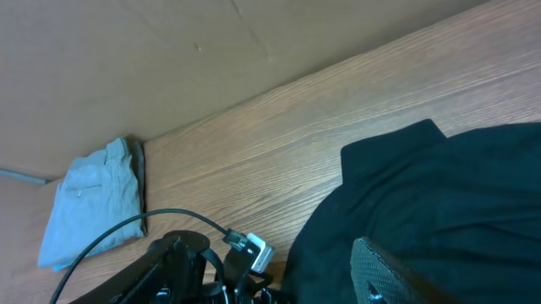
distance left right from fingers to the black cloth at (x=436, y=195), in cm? 25.2 to the right
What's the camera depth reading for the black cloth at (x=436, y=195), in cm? 41.0
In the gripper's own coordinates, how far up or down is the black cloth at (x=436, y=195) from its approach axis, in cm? 16.0 down
